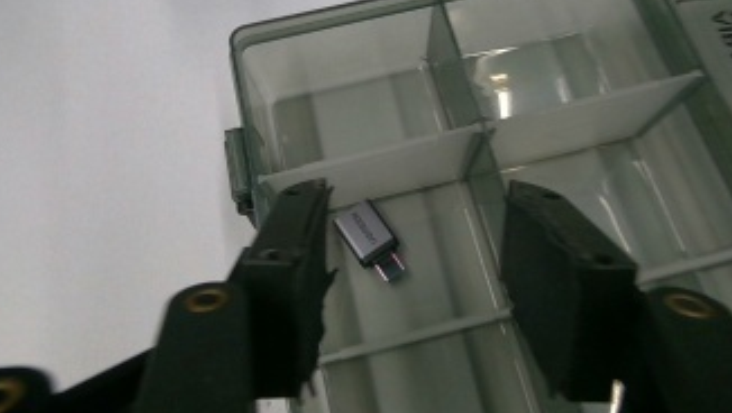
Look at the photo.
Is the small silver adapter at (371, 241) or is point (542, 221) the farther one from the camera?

the small silver adapter at (371, 241)

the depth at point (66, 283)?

roughly 0.168 metres

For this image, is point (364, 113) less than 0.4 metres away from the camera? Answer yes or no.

yes

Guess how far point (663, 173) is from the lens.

roughly 0.167 metres

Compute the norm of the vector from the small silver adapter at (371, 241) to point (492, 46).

roughly 0.087 metres

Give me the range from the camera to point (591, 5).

roughly 0.165 metres

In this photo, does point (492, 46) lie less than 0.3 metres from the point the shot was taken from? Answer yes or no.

yes

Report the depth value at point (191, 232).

roughly 0.172 metres

